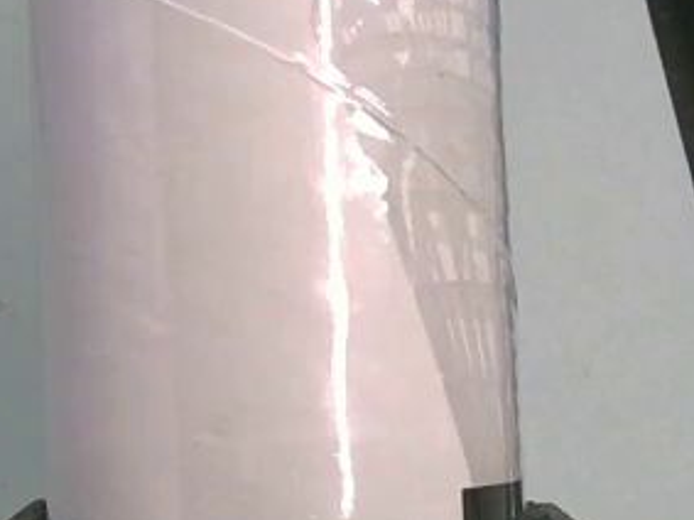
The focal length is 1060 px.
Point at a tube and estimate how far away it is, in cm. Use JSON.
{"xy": [273, 231], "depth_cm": 10.8}
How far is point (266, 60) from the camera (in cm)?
10.9
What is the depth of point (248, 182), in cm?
10.8
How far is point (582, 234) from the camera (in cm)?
36.1
